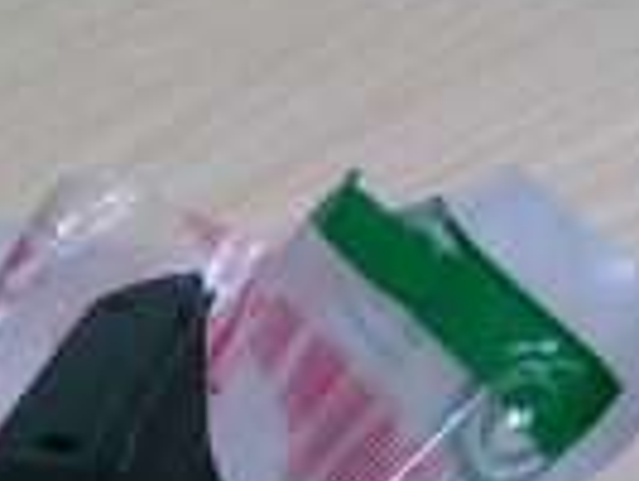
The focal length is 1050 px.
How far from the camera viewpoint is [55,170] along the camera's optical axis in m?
0.294

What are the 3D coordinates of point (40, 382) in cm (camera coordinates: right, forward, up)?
(-2.3, 8.8, -1.2)

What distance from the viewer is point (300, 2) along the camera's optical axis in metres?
0.326

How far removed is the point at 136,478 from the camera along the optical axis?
80mm

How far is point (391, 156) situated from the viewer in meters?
0.275

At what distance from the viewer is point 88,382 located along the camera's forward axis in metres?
0.087

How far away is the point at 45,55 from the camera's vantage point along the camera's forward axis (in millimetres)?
331

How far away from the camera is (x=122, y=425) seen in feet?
0.267

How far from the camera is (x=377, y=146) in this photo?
278mm

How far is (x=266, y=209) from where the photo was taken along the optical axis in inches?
10.64

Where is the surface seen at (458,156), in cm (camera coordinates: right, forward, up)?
(3.6, 27.0, 2.1)

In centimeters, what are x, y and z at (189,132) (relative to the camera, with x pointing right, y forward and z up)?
(-3.5, 29.5, 2.9)
